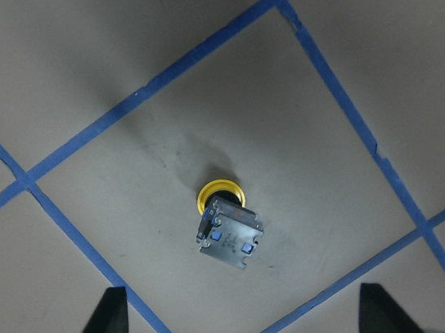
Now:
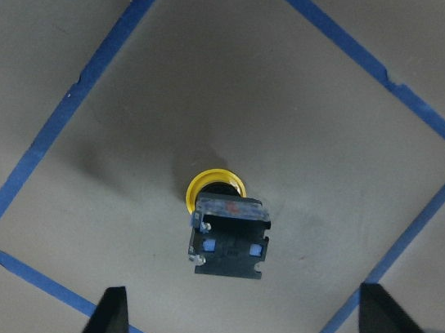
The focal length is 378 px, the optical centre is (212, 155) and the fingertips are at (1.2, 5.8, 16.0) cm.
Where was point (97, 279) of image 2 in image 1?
[111, 237]
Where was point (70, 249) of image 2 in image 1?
[98, 208]
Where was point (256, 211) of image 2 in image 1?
[254, 221]
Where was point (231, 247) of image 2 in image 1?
[231, 241]
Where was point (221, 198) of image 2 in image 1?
[231, 205]
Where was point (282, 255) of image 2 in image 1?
[256, 260]
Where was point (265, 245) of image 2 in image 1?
[254, 246]
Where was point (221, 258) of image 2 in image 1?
[221, 246]
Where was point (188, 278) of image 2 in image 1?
[180, 257]
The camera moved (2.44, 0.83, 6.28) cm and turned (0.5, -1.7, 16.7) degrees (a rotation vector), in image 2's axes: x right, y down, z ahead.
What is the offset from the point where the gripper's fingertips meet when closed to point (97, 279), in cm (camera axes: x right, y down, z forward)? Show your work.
In image 1: (111, 237)
Lens distortion: small
With the camera's turn undone = (111, 237) rotated by (-0.5, 1.7, -16.7) degrees = (151, 264)
Parallax in x = 151 - 97 = 54 px
Pixels from centre = 151 - 212 = -61 px
Depth = (focal length * move right - pixels from centre * move ahead) / parallax = (378 * 2.44 - (-61) * 6.28) / 54 = (922.32 - (-383.08)) / 54 = 1305.4 / 54 = 24.2 cm
Right of the camera = (x - centre x) * depth / focal length = (97 - 212) * 24.2 / 378 = -7.4 cm
Down from the camera = (y - centre y) * depth / focal length = (279 - 155) * 24.2 / 378 = 7.9 cm
From the fingertips = (right, down, depth) - fingertips = (-7.4, 7.9, 24.2) - (1.2, 5.8, 16.0) = (-8.6, 2.1, 8.2) cm
Between the fingers? no
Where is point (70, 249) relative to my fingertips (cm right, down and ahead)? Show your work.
In image 1: (98, 208)
Lens distortion: small
With the camera's turn undone = (98, 208) rotated by (-0.5, 1.7, -16.7) degrees = (130, 240)
Parallax in x = 130 - 70 = 60 px
Pixels from centre = 130 - 212 = -82 px
Depth = (focal length * move right - pixels from centre * move ahead) / parallax = (378 * 2.44 - (-82) * 6.28) / 60 = (922.32 - (-514.96)) / 60 = 1437.28 / 60 = 24.0 cm
Right of the camera = (x - centre x) * depth / focal length = (70 - 212) * 24.0 / 378 = -9.0 cm
Down from the camera = (y - centre y) * depth / focal length = (249 - 155) * 24.0 / 378 = 6.0 cm
From the fingertips = (right, down, depth) - fingertips = (-9.0, 6.0, 24.0) - (1.2, 5.8, 16.0) = (-10.2, 0.2, 8.0) cm
Between the fingers? no
